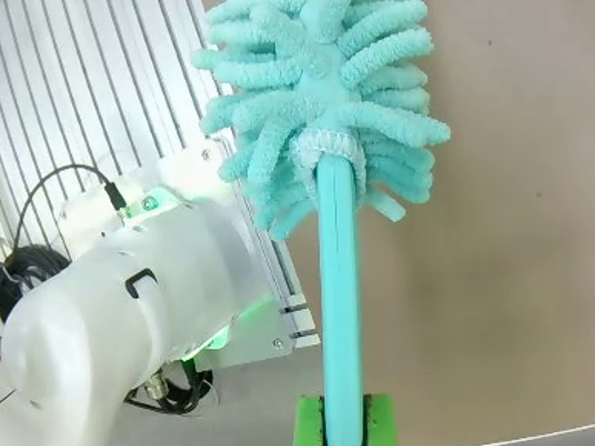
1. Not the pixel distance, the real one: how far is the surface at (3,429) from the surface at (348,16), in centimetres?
~26.5 centimetres.
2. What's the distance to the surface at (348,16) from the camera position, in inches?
~6.1 inches.
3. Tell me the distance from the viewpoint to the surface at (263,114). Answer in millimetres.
~149 millimetres.
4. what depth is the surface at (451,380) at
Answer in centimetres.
~40.4 centimetres.
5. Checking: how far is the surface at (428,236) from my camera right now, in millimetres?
~381 millimetres.
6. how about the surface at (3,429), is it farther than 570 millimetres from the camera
No.
